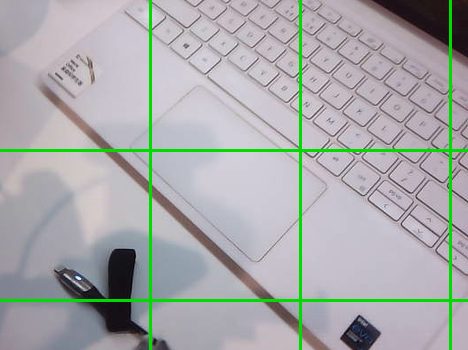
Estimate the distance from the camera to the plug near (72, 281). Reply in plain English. 0.240 m, roughly.
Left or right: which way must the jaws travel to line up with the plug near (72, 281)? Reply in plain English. The answer is left.
